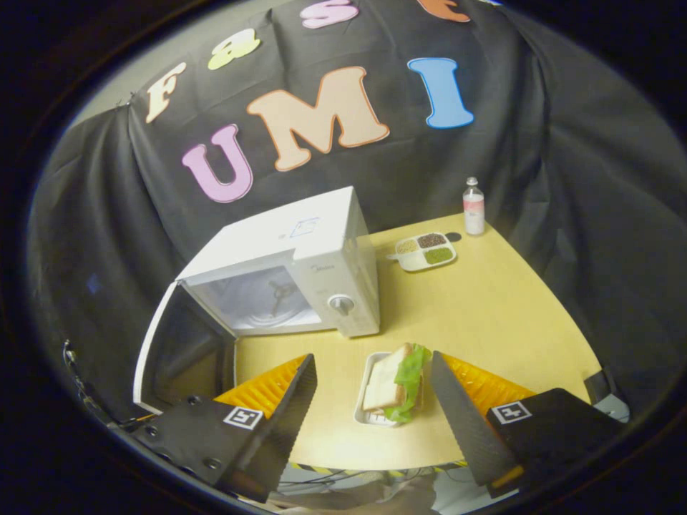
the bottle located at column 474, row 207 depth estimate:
549 mm
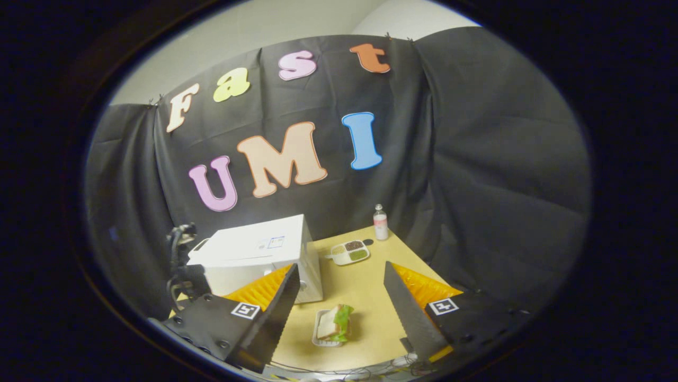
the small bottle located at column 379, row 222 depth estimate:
732 mm
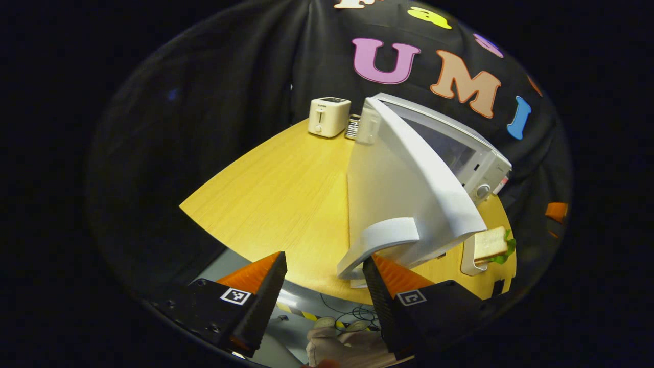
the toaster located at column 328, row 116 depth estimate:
552 mm
